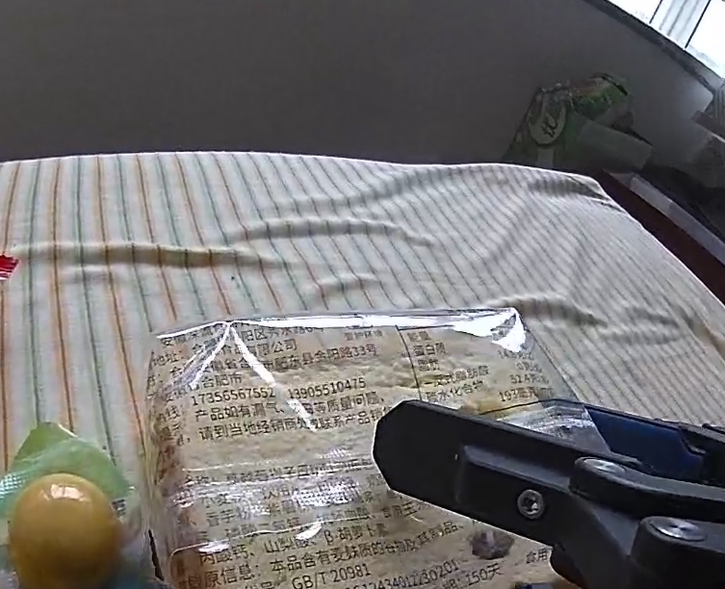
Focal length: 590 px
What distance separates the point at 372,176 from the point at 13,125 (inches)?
18.4 in
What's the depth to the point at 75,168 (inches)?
9.2 in
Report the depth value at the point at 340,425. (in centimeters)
11.6 cm
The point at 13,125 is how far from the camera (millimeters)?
551 mm
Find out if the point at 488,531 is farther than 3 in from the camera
yep
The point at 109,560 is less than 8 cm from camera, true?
nope
